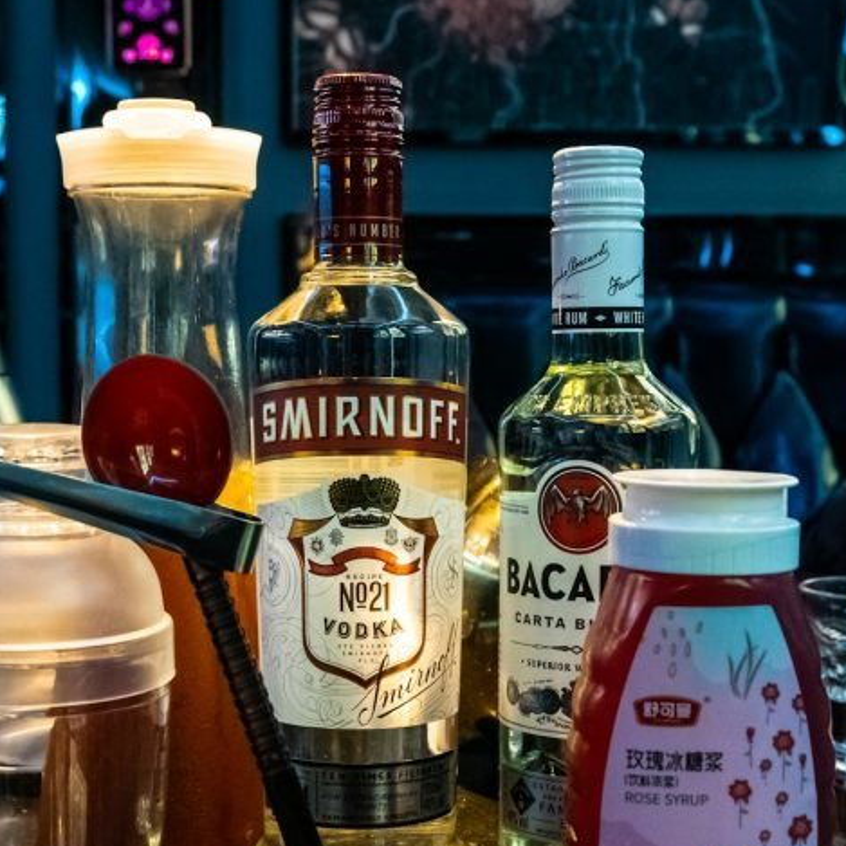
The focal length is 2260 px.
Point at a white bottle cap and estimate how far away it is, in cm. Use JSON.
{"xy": [159, 150], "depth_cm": 82.1}
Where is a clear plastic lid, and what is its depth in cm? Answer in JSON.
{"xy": [31, 599], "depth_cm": 72.4}
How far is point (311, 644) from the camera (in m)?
0.800
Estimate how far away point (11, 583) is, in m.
0.724
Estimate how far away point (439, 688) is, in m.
0.817
